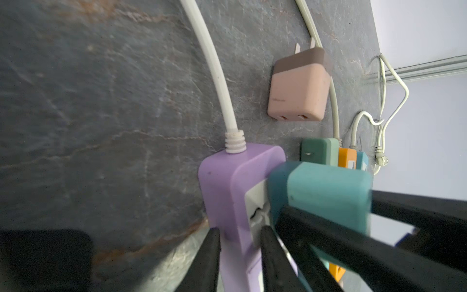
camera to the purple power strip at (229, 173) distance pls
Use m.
It's about 0.083 meters away.
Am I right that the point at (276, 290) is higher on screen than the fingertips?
No.
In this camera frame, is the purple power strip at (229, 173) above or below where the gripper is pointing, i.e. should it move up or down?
Should be up.
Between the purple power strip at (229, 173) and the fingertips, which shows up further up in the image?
In the image, the purple power strip at (229, 173) appears further up.
